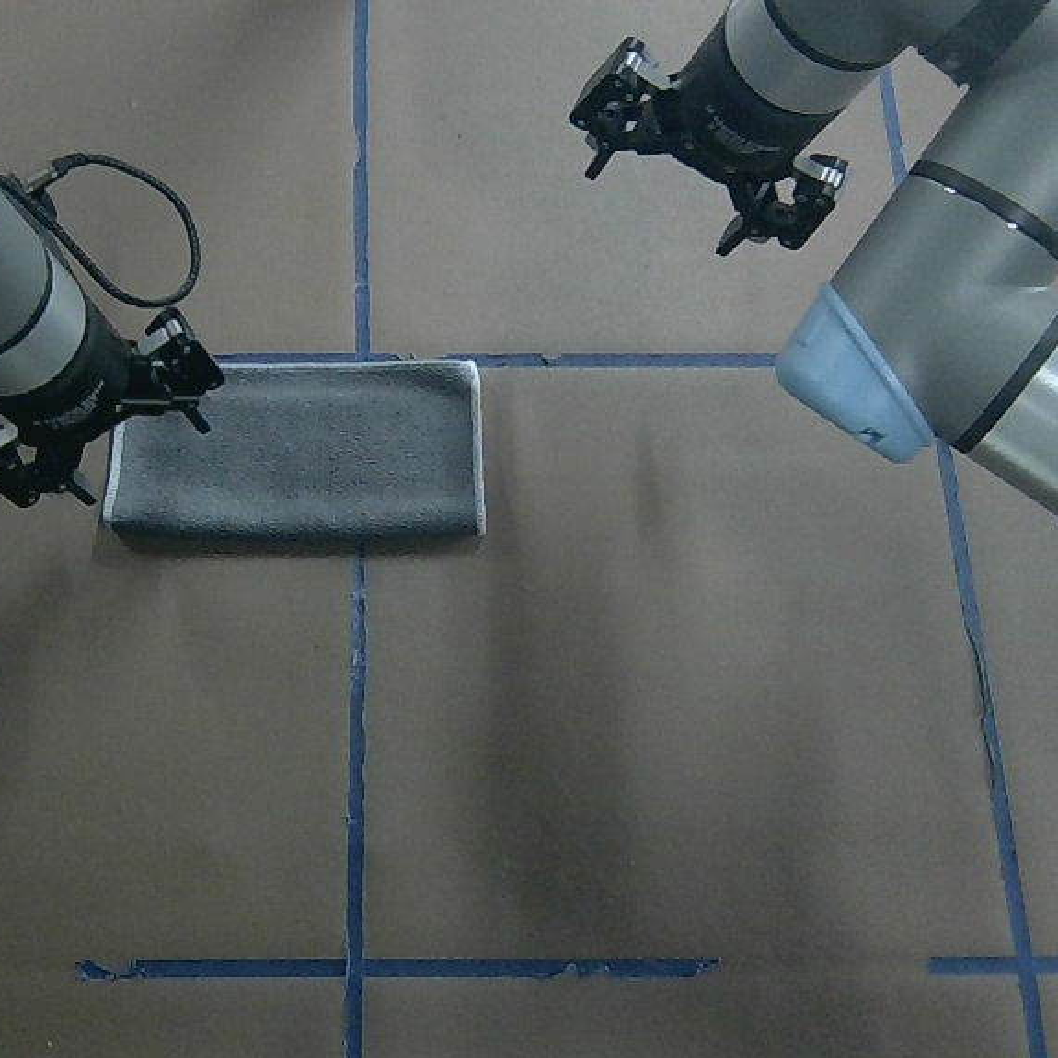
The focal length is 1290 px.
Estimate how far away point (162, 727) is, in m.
0.806
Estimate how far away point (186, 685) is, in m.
0.816
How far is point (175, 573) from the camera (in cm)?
84.6
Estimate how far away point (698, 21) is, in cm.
100.5
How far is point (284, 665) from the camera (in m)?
0.821
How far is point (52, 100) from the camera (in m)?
0.974
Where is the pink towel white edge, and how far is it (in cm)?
(297, 448), 86.2 cm
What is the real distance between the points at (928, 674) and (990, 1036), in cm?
21.4
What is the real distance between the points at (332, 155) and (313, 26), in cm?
11.9
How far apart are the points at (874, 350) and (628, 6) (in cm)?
58.5
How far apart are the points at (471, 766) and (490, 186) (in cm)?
42.6
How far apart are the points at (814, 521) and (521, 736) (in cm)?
24.8
